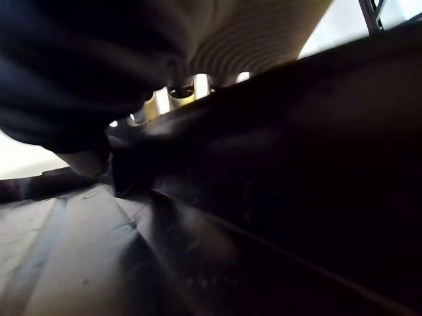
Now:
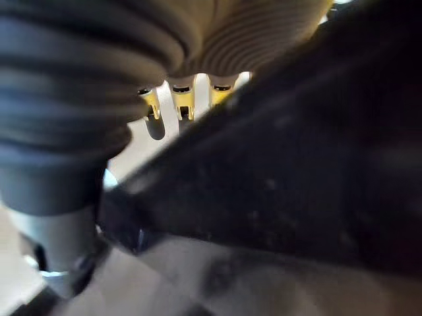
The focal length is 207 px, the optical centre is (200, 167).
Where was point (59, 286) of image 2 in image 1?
moved
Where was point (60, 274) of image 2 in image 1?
moved
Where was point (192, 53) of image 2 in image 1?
on the gripper
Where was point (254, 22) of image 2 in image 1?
on the gripper
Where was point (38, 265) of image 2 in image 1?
on the gripper
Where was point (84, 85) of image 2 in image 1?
on the gripper
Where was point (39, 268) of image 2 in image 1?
on the gripper
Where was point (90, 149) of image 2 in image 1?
on the gripper
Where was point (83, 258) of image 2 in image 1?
on the gripper
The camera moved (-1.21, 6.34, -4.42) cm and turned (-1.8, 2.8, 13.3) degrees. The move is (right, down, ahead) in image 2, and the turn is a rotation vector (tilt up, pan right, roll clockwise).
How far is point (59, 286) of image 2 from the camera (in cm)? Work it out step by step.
Match in image 1: it moved, so can't triangulate
Depth ≈ 7.1 cm
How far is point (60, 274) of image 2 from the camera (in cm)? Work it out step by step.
Match in image 1: it moved, so can't triangulate
Depth ≈ 6.9 cm
